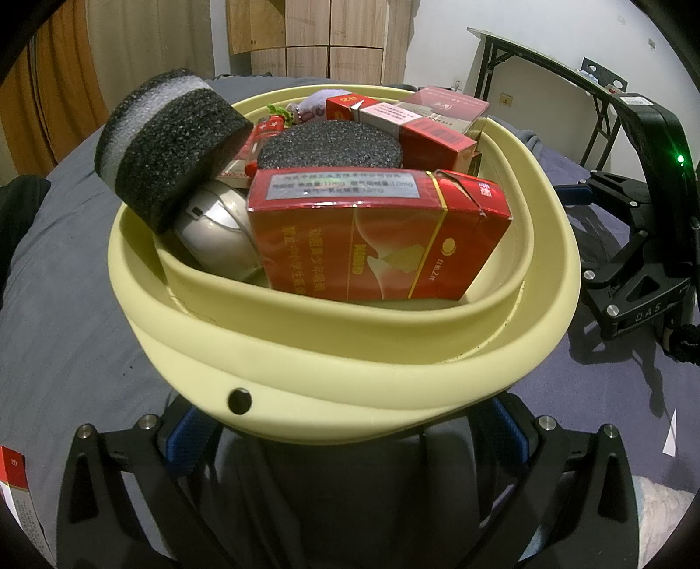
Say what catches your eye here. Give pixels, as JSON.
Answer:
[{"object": "silver mouse", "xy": [219, 231]}]

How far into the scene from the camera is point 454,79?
54.43 inches

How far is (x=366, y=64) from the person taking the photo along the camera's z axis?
126.4 centimetres

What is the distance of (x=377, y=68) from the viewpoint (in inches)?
49.99

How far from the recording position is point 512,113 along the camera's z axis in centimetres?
135.0
